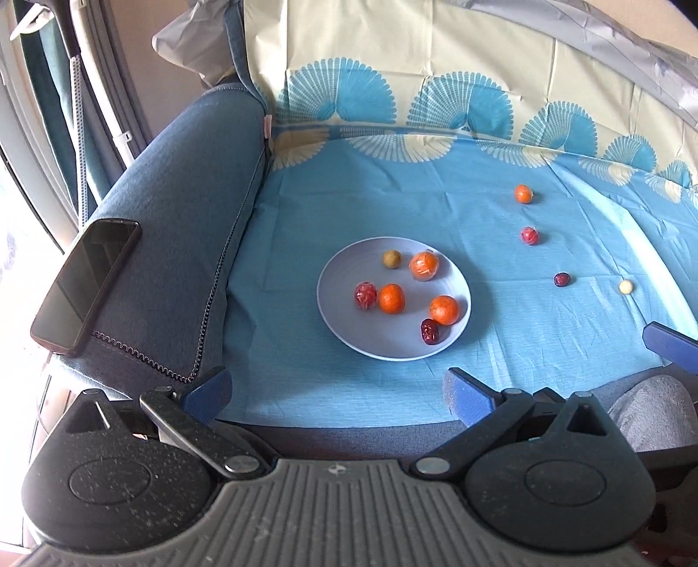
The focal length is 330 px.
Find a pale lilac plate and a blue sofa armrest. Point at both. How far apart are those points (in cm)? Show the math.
Pale lilac plate: at (344, 322), depth ~ 39.1 cm
Blue sofa armrest: at (183, 244), depth ~ 34.8 cm
Gap in the image plane ~ 21.1 cm
Depth gap = 39.1 - 34.8 = 4.3 cm
Total distance = sqrt(gap in the image plane**2 + depth gap**2) = sqrt(21.1**2 + 4.3**2) = 21.5 cm
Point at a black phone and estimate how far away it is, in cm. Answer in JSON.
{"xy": [85, 286], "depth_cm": 24.4}
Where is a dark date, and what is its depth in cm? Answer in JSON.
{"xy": [561, 279], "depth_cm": 41.8}
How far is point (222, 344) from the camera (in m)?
0.376
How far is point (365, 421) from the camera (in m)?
0.329
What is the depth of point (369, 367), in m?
0.367
